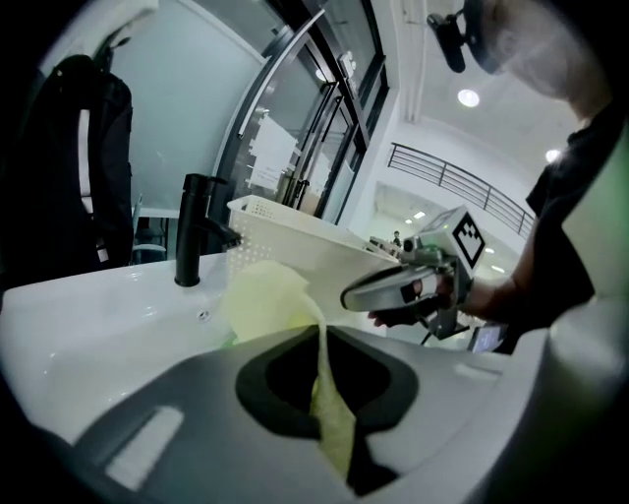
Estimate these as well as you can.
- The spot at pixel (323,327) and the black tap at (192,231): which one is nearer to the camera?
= spot at pixel (323,327)
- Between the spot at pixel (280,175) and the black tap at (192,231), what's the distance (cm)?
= 135.8
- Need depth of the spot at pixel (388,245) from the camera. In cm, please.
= 194.0
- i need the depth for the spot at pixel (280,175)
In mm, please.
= 1319
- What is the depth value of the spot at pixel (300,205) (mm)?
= 1703
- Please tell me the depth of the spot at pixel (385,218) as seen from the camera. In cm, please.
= 504.3
